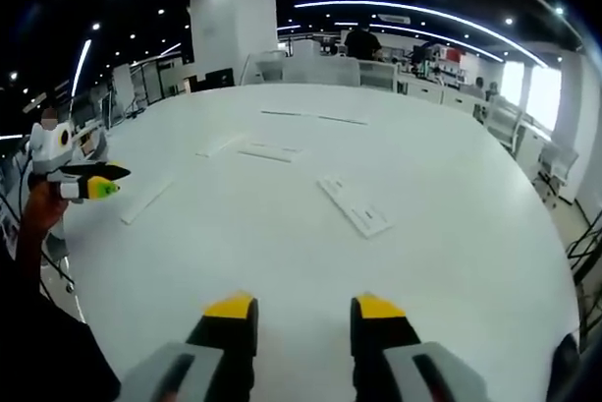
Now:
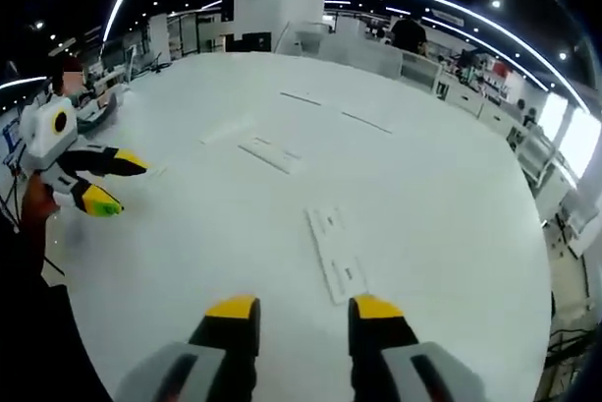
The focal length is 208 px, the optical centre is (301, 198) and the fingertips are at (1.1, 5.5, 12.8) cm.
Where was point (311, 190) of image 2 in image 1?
[315, 168]
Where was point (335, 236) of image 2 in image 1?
[347, 192]
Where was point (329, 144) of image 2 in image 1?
[318, 139]
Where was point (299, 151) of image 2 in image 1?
[294, 147]
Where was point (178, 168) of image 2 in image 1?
[186, 179]
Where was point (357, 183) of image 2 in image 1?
[351, 158]
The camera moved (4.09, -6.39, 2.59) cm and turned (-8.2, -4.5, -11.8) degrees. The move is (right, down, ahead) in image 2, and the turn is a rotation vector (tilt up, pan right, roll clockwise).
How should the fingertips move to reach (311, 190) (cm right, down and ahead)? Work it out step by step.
Match in image 1: (315, 168)
Lens distortion: small
Corrected for the turn = (315, 168) rotated by (8.2, 4.5, 11.8) degrees = (341, 142)
Disparity in y = 142 - 190 = -48 px
Pixels from centre = 142 - 198 = -56 px
Depth = (focal length · move down - pixels from centre · move ahead) / disparity = (208 · (-6.39) - (-56) · 2.59) / (-48) = (-1329.12 - (-145.04)) / (-48) = -1184.08 / (-48) = 24.7 cm
Right of the camera = (x - centre x) · depth / focal length = (311 - 301) · 24.7 / 208 = 1.2 cm
Down from the camera = (y - centre y) · depth / focal length = (190 - 198) · 24.7 / 208 = -0.9 cm
From the fingertips = (right, down, depth) - fingertips = (1.2, -0.9, 24.7) - (1.1, 5.5, 12.8) = (0.1, -6.4, 11.9) cm
Between the fingers? no
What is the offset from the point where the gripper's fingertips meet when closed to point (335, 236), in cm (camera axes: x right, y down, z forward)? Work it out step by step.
Match in image 1: (347, 192)
Lens distortion: small
Corrected for the turn = (347, 192) rotated by (8.2, 4.5, 11.8) degrees = (368, 173)
Disparity in y = 173 - 236 = -63 px
Pixels from centre = 173 - 198 = -25 px
Depth = (focal length · move down - pixels from centre · move ahead) / disparity = (208 · (-6.39) - (-25) · 2.59) / (-63) = (-1329.12 - (-64.75)) / (-63) = -1264.37 / (-63) = 20.1 cm
Right of the camera = (x - centre x) · depth / focal length = (335 - 301) · 20.1 / 208 = 3.3 cm
Down from the camera = (y - centre y) · depth / focal length = (236 - 198) · 20.1 / 208 = 3.7 cm
From the fingertips = (right, down, depth) - fingertips = (3.3, 3.7, 20.1) - (1.1, 5.5, 12.8) = (2.2, -1.8, 7.3) cm
Between the fingers? no
